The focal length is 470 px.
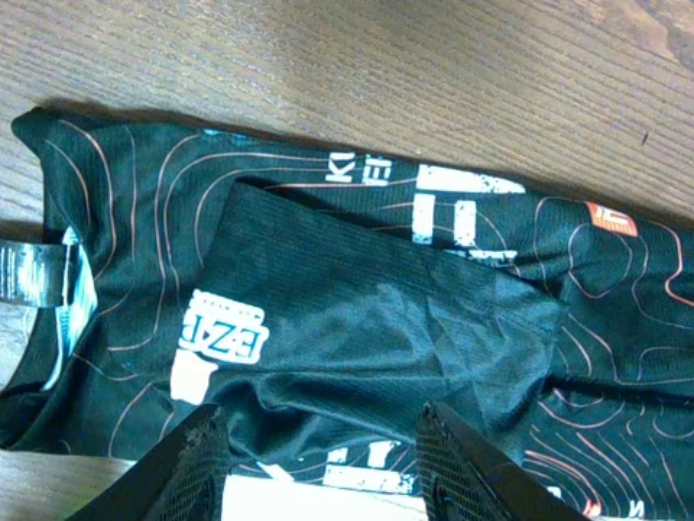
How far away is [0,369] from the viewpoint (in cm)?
21.6

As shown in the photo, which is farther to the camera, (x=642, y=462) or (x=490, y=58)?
(x=642, y=462)

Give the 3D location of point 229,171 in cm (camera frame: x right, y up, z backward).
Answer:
(-5.2, 3.9, -20.4)

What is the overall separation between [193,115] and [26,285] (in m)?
0.108

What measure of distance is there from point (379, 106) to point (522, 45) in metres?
0.071

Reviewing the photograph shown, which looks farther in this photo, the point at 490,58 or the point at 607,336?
the point at 607,336

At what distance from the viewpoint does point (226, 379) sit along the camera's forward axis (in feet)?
0.682

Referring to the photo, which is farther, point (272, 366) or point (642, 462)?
point (642, 462)

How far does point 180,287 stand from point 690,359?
27.2cm

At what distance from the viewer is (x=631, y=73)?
0.754 feet

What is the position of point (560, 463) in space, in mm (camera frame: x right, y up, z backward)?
(124, -119, -279)

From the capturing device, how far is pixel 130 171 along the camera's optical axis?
0.636 ft

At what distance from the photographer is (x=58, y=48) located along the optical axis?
184 millimetres

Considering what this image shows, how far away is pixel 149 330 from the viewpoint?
7.80 inches

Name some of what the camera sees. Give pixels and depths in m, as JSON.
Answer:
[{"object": "collar tag", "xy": [9, 264], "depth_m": 0.198}]

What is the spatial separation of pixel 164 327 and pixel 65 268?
0.055 m

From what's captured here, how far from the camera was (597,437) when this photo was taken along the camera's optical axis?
0.276m

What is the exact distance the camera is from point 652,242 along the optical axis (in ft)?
0.810
